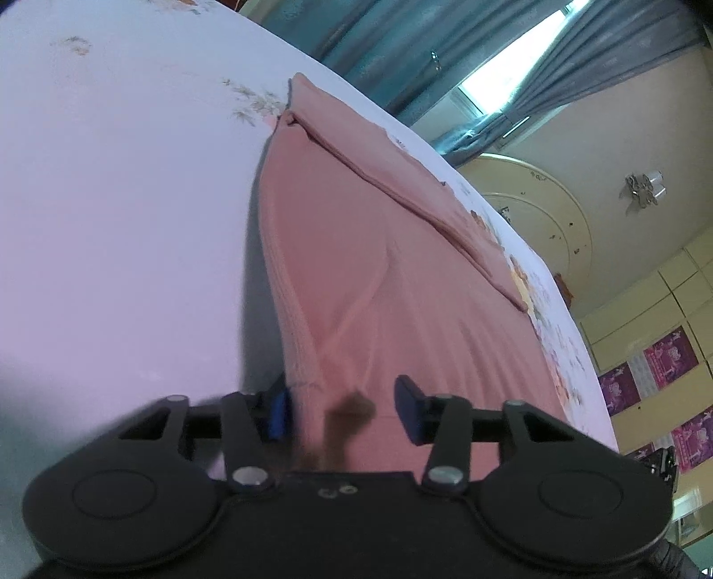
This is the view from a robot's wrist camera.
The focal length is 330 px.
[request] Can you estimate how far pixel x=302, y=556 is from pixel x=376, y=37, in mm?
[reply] 1599
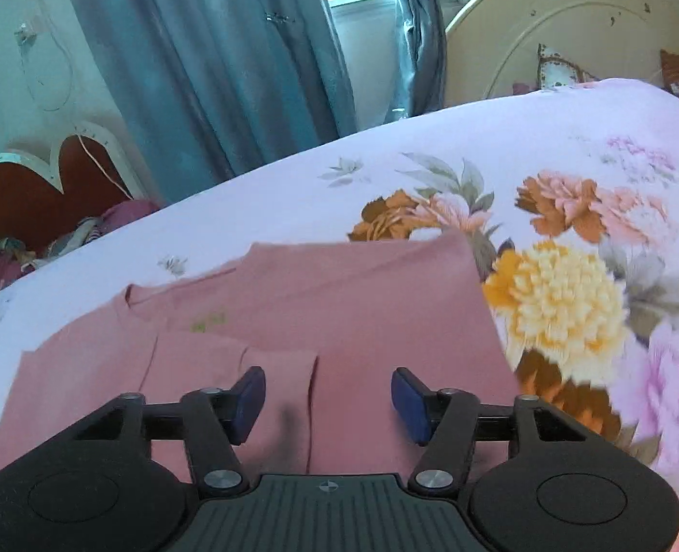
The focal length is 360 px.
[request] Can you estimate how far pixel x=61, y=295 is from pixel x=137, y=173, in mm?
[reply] 1055
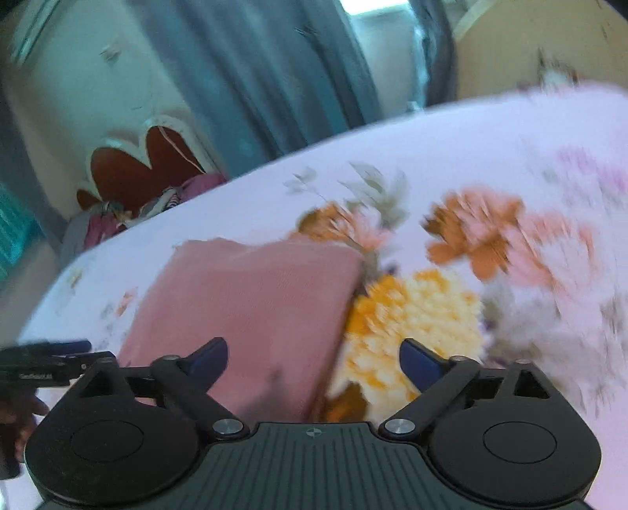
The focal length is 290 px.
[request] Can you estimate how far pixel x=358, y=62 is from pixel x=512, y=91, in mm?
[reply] 656
